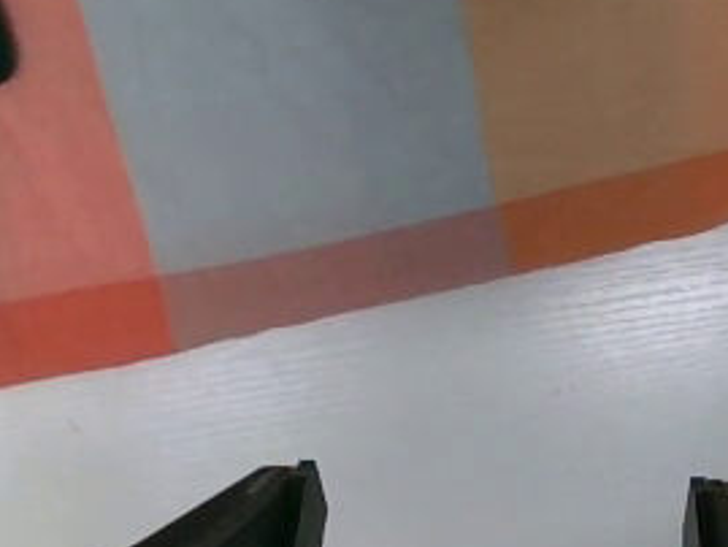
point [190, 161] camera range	31.7cm
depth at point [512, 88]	31.9cm
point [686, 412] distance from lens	37.1cm
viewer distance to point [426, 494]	36.8cm
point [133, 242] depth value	32.3cm
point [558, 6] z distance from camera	31.3cm
